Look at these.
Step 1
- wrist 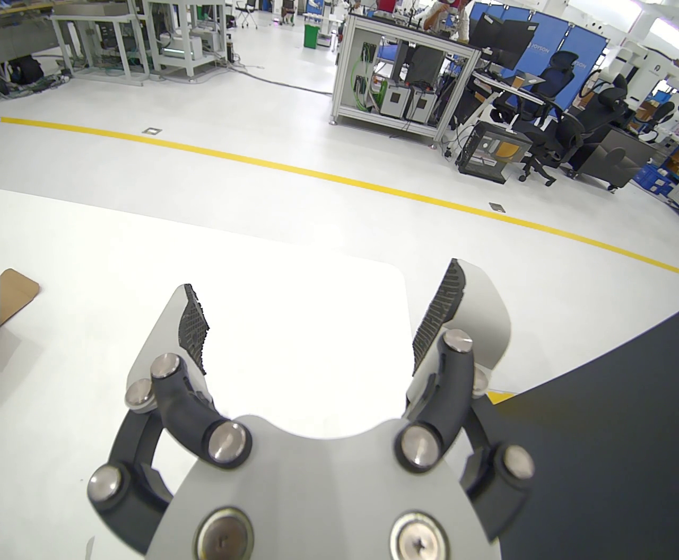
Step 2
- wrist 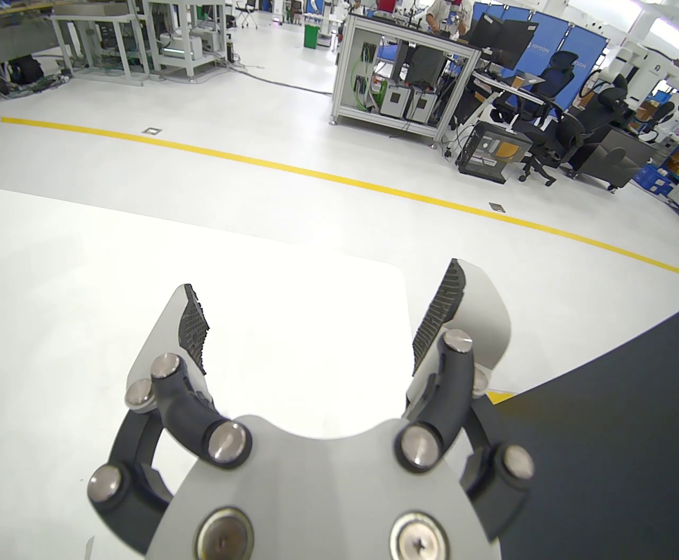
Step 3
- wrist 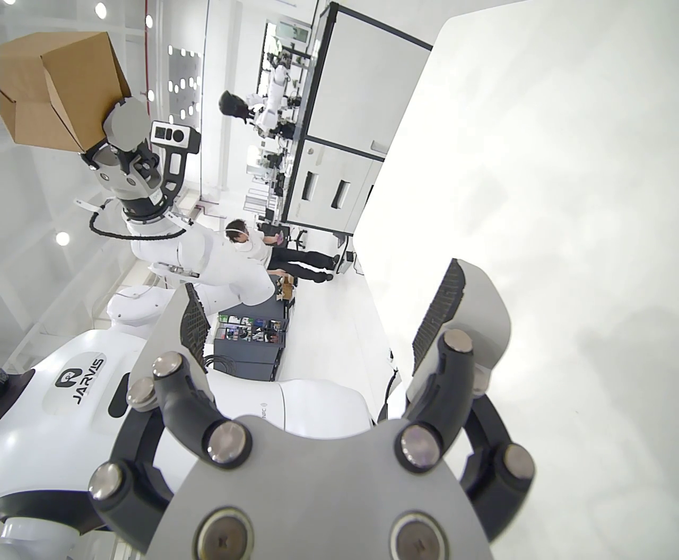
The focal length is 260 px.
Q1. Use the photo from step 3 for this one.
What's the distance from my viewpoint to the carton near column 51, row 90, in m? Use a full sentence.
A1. The carton near column 51, row 90 lies at roughly 0.18 metres from the camera.

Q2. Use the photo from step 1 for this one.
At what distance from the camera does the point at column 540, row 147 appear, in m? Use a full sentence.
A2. Looking through the camera, the point at column 540, row 147 is about 2.50 metres away.

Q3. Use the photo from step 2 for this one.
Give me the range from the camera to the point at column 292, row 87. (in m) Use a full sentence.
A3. The scene depth at the point at column 292, row 87 is 3.35 metres.

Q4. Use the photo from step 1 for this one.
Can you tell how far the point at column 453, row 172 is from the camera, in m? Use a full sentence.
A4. The point at column 453, row 172 has a depth from the camera of 2.35 metres.

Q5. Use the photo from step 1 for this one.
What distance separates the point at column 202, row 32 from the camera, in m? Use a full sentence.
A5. The distance between the lens and the point at column 202, row 32 is 3.12 metres.

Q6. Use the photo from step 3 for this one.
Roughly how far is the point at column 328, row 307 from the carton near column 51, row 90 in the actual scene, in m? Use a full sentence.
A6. From the point at column 328, row 307 to the carton near column 51, row 90 it is 3.33 metres.

